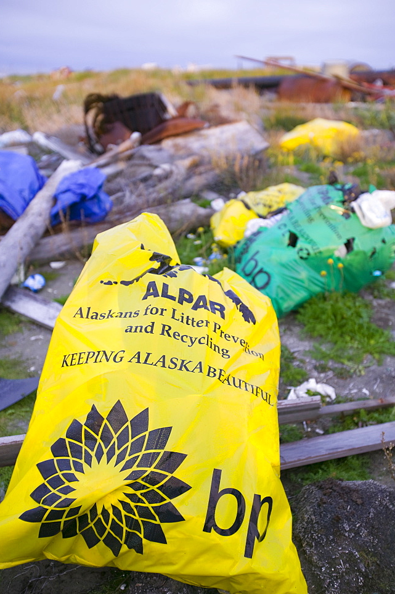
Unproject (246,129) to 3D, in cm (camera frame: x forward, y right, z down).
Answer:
(518, 68, -229)

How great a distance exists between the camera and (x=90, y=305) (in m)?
1.53

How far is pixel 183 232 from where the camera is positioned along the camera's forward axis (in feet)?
12.0

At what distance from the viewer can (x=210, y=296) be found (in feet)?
5.39

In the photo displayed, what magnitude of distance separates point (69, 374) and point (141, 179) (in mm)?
3351

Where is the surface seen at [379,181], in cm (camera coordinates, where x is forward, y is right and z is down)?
(481, 231, -147)

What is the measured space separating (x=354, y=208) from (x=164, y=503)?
2.20 m

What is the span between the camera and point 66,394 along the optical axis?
1.25m

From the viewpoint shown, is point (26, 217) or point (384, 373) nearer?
point (384, 373)

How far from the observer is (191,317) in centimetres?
149

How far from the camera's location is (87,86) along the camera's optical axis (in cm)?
1062

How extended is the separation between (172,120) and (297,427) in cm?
463

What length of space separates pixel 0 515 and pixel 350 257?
2343 mm

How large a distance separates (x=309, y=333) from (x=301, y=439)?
88 centimetres

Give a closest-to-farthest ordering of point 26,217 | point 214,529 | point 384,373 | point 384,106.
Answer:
point 214,529, point 384,373, point 26,217, point 384,106

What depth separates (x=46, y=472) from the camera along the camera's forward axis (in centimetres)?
114

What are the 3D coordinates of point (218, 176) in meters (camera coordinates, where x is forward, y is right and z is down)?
(4.56, 0.25, -1.45)

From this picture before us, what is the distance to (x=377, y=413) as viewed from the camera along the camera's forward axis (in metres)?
2.04

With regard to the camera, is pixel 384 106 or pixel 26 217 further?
pixel 384 106

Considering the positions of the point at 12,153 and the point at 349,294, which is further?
the point at 12,153

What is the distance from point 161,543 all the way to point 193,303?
2.71 ft

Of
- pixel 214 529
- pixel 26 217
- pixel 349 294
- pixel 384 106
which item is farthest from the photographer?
pixel 384 106

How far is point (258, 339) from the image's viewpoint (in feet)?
5.29
